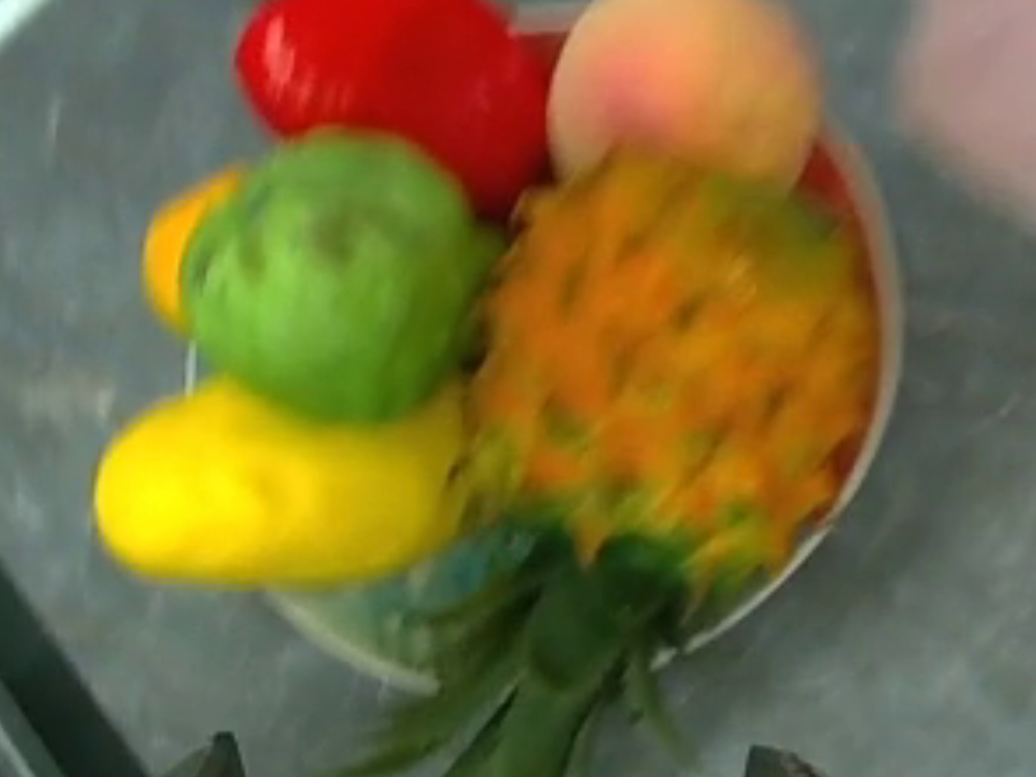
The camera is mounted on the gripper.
Project the centers of the red pepper at <383, 40> and the pineapple onto the image's horizontal axis. Which end of the resulting interval, right or left, comes from the pineapple? Return JSON.
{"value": "right"}
If the pineapple and the yellow mango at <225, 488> swapped places, which one would move leftward in the picture, the pineapple or the yellow mango? Return JSON.
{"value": "the pineapple"}
Using clock directions with 12 straight ahead, is the green fruit at <334, 278> nearer 3 o'clock or 9 o'clock for someone behind the camera facing the same way? Return JSON.
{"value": "9 o'clock"}
Which way would a fan aimed from the red pepper at <383, 40> at the yellow mango push the air, left or right as seen by the camera? Return JSON.
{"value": "left"}
Which half of the photo could you skip when looking for the green fruit at <334, 278>, left or right? Return JSON.
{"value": "right"}
